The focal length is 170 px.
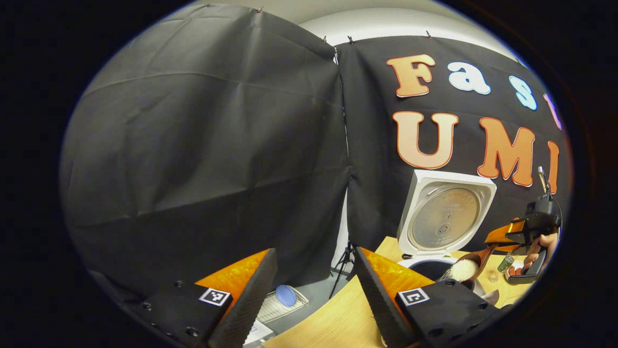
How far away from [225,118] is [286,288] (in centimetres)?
133.4

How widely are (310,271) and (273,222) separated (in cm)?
72.1

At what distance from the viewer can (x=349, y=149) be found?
39.49 inches

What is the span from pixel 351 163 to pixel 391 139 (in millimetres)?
297

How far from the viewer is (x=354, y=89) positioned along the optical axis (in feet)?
2.986

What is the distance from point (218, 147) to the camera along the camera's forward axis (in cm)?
41.5

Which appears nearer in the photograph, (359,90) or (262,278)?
(262,278)

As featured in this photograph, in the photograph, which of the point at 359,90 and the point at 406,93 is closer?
the point at 406,93

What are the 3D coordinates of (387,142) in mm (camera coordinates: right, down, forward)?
(434, -204, 862)

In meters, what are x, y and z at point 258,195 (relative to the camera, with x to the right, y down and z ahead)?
(-0.168, 0.081, 0.545)

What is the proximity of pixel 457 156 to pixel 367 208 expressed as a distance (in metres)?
0.639

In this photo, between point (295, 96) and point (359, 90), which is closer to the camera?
point (295, 96)

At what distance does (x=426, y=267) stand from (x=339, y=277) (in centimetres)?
127.0

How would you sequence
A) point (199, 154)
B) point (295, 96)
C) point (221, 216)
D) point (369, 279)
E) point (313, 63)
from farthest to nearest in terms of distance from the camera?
point (313, 63) → point (295, 96) → point (221, 216) → point (199, 154) → point (369, 279)

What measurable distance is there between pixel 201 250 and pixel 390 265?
1.654 feet

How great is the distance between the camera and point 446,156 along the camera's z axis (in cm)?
59.6

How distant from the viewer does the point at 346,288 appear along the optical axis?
1.365 feet

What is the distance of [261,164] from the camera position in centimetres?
53.8

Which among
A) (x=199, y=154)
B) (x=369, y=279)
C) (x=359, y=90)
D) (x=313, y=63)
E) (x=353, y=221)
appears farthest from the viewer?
(x=353, y=221)

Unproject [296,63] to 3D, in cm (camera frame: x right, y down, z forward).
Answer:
(-6.3, -58.9, 64.2)

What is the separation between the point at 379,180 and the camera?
93.5 centimetres

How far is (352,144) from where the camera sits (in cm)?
98.6

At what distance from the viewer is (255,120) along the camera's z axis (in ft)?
1.644
